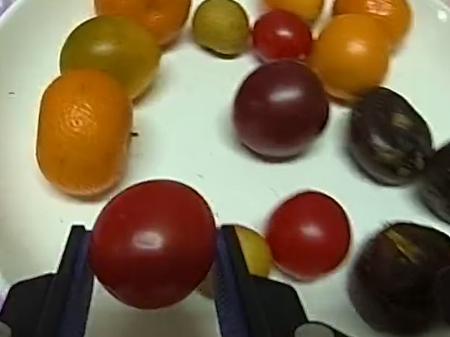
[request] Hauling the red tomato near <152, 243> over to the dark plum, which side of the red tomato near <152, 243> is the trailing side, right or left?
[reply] left
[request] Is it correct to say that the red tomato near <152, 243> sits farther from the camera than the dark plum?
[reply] no
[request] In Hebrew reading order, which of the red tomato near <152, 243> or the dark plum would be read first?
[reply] the dark plum
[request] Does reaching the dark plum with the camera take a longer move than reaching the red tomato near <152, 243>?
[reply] yes
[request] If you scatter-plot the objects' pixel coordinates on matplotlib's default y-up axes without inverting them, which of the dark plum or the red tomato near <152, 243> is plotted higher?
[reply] the red tomato
